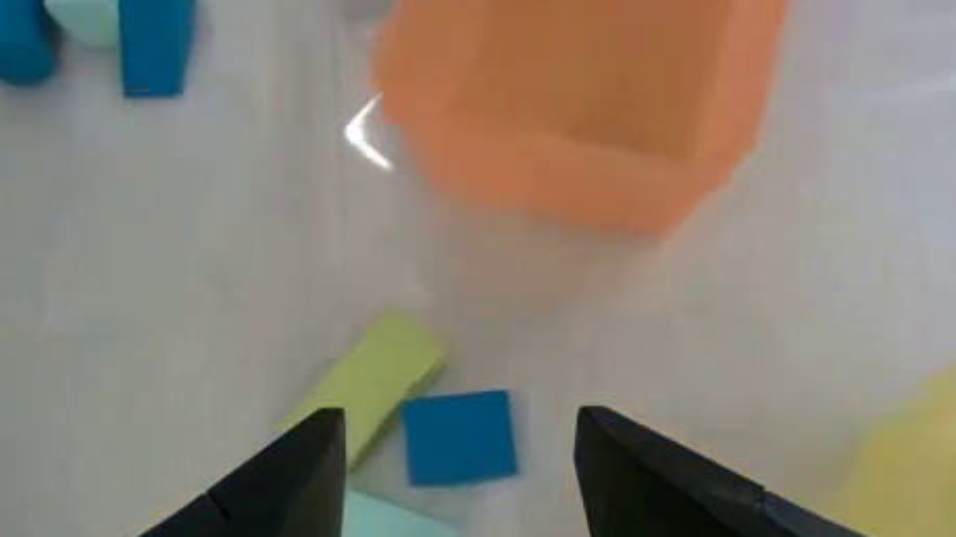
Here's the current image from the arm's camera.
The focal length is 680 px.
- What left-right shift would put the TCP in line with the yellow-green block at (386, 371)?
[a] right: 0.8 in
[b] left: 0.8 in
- b
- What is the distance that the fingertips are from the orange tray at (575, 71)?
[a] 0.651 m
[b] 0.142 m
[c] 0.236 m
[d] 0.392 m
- c
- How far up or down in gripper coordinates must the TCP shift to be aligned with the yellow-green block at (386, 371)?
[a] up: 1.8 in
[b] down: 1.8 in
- b
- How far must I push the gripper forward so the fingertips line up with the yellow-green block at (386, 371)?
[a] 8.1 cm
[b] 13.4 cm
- b
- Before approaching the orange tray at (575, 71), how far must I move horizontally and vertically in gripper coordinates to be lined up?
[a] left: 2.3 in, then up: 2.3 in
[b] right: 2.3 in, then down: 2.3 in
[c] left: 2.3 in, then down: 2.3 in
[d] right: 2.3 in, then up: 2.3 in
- d
